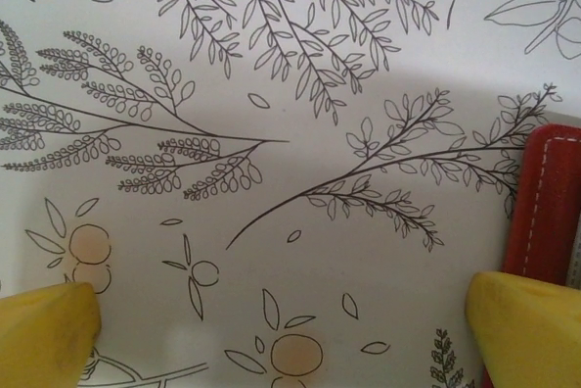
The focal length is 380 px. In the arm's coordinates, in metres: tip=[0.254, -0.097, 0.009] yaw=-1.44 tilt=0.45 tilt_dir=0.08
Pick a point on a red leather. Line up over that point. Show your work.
Red leather: at (553, 177)
Where the gripper would land: (284, 293)
Offset right in the picture ~ 0.060 m
Offset up in the picture ~ 0.028 m
Picture right, in the arm's axes = (cos(yaw), sin(yaw)) = (cos(-1.44), sin(-1.44)) = (0.130, -0.991)
Picture up, in the arm's axes = (-sin(yaw), cos(yaw)) = (0.991, 0.130)
Move = offset right * picture right + offset up * picture up = 0.060 * (0.130, -0.991) + 0.028 * (0.991, 0.130) = (0.036, -0.056) m
Goal = tip + move = (0.254, -0.097) + (0.036, -0.056) = (0.290, -0.153) m
Distance to move = sqrt(0.036**2 + (-0.056)**2) = 0.067 m
Lined up before the move (within 0.02 m)? 0.067 >= 0.02, so no
